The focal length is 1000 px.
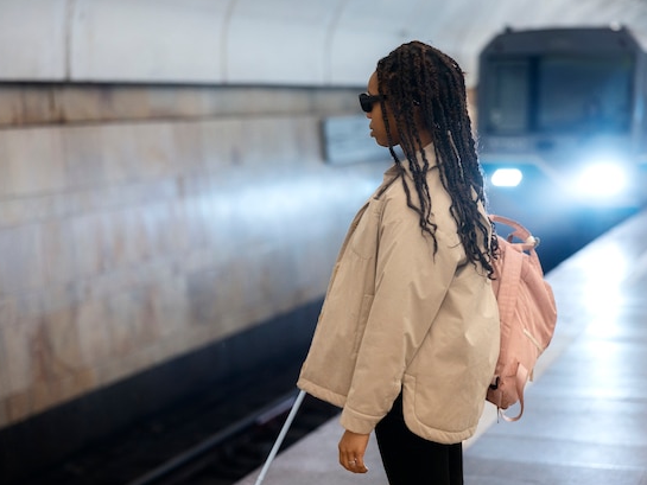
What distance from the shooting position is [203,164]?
33.2 feet

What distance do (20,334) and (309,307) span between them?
4.98 m

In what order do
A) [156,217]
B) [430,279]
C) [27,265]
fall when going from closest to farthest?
[430,279]
[27,265]
[156,217]

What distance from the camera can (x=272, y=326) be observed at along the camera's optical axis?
446 inches

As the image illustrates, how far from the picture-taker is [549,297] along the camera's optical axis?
263 cm

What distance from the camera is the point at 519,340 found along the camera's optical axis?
2.47m

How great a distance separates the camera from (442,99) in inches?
92.0

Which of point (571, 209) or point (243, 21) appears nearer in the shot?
point (243, 21)

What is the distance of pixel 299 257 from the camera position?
1192 centimetres

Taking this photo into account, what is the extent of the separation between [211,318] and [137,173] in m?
1.89

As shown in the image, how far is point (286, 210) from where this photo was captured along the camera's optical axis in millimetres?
11593

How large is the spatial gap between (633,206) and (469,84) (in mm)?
7038

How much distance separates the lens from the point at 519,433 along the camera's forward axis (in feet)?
14.5

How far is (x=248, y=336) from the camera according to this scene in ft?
35.6

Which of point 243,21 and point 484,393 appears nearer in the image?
point 484,393

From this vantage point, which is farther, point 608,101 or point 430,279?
point 608,101

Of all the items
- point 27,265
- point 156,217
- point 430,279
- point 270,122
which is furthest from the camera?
point 270,122

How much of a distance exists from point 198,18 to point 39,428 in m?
4.29

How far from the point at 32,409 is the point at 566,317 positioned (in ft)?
13.6

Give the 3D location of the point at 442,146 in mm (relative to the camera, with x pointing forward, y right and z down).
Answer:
(2372, 283, -229)

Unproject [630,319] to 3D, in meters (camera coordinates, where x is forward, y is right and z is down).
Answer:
(6.64, 2.05, 0.52)

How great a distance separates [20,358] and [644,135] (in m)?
7.79

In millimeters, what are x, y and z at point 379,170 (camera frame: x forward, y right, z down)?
(14054, 786, -1021)
